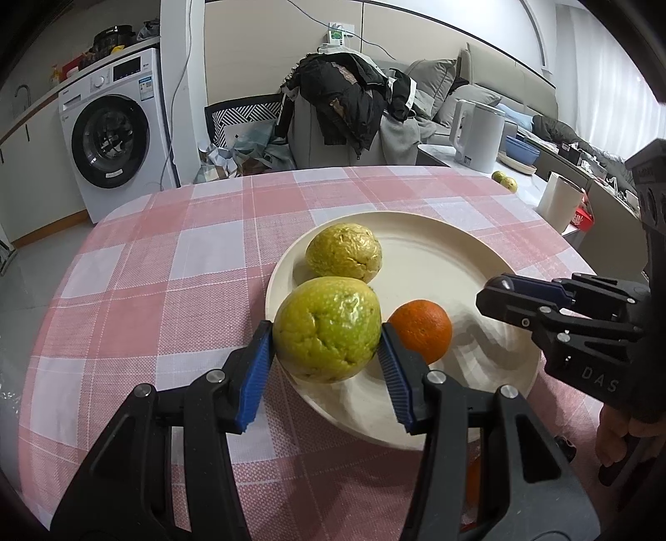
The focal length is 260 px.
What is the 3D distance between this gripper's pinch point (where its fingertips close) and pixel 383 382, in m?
0.051

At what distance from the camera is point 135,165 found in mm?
900

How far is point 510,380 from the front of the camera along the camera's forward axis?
0.397 feet

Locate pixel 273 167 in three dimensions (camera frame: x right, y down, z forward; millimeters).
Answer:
(-294, -523, 1352)

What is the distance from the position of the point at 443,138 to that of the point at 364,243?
1268 mm

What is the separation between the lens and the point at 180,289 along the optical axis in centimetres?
18.7

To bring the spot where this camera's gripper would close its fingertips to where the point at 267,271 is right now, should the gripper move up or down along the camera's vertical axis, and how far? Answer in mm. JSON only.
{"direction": "up", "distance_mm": 26}

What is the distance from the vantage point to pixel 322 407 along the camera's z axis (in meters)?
0.108

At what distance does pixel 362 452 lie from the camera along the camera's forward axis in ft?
0.354

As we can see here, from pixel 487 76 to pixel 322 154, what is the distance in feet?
6.007

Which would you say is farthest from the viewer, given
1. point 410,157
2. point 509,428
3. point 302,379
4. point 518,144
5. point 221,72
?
point 221,72

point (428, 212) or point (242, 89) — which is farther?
point (242, 89)

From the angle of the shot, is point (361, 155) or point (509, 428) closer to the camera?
point (509, 428)

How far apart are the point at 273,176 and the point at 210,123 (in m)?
1.401

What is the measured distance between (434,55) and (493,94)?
66.6 centimetres

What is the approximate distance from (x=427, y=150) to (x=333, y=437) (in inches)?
35.58

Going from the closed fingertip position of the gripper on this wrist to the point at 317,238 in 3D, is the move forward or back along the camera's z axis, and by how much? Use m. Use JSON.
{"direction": "forward", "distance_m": 0.043}

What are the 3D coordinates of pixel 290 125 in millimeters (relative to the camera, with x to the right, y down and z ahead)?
(-197, -757, 1279)

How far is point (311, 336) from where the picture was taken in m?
0.097

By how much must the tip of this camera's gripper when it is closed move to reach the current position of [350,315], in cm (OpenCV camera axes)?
(1.0, -1.3, -3.1)

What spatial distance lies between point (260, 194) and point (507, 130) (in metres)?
1.658

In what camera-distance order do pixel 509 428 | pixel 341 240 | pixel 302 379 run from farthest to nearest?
pixel 341 240 → pixel 302 379 → pixel 509 428

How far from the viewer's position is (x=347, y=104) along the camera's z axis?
2.726 feet

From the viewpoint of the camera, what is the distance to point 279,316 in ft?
0.356

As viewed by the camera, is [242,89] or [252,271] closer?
[252,271]

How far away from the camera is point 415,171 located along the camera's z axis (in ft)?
1.265

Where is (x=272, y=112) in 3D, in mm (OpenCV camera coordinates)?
(-349, -976, 1468)
